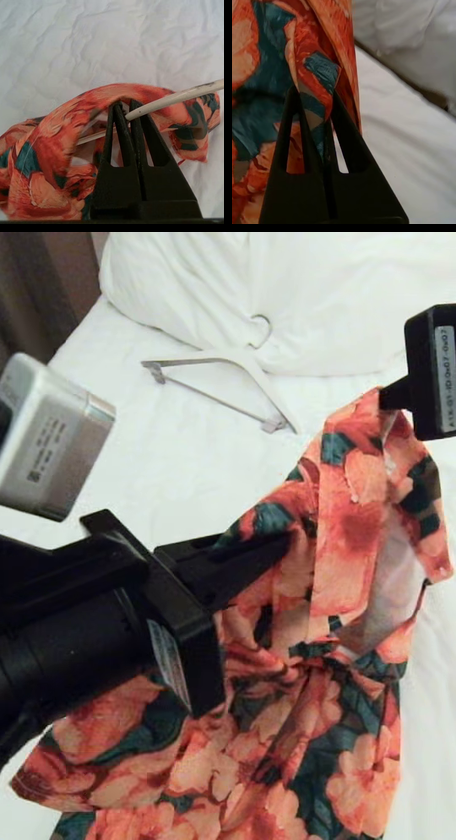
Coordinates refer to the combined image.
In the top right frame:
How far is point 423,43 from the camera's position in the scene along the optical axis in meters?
1.105

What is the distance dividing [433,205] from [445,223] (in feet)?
0.104

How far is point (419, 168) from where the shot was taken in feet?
1.746

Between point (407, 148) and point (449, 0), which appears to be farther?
point (449, 0)

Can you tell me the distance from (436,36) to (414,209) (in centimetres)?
76.1

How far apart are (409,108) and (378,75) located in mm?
101

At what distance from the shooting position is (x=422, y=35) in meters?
1.065

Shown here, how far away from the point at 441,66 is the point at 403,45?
0.158m

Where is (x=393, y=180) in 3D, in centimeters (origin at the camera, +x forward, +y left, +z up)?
(49.6, -8.0, -11.6)

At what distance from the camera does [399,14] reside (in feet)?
3.454

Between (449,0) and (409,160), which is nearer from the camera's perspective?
(409,160)

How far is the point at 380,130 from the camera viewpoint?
0.550m

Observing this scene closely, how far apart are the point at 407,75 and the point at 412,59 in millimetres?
82

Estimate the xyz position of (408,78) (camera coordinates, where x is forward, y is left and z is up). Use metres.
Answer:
(1.229, -0.259, 0.141)

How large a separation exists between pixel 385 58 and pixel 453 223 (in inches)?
32.61

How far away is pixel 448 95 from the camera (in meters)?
1.175

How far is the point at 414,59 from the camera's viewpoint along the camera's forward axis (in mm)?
1158

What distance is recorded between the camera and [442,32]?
41.42 inches

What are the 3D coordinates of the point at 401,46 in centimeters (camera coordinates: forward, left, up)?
(111.2, -21.2, 25.0)

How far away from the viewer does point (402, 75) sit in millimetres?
1231
